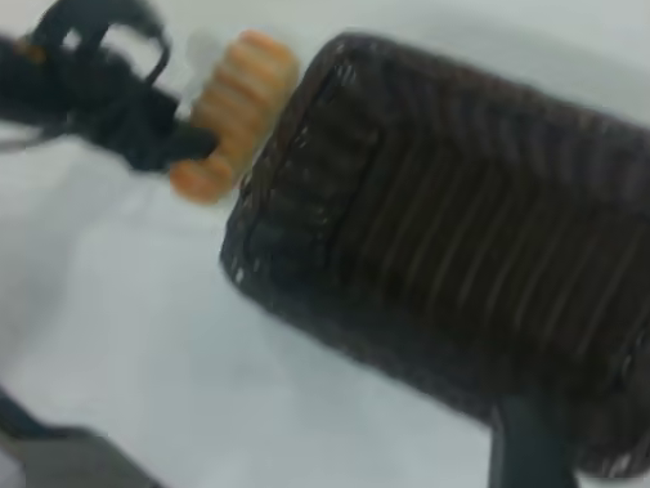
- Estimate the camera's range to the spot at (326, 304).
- 52.9 cm.
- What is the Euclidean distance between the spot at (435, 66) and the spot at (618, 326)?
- 20.7 cm or so.
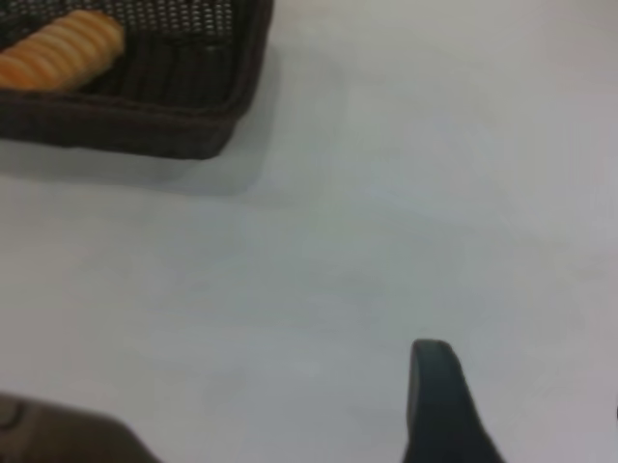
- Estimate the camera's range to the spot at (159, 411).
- 41.7 cm.
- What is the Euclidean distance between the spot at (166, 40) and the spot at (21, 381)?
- 36.0 cm or so.
